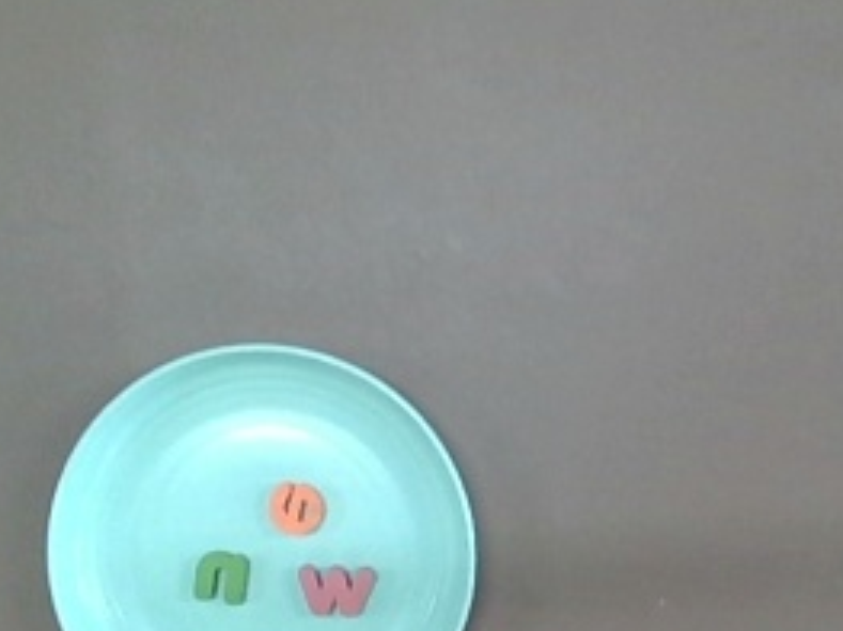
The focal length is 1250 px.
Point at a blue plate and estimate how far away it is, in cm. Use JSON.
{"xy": [261, 517], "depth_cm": 59.6}
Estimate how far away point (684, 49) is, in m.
0.58
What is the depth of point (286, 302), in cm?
59.2
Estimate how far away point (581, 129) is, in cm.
58.7
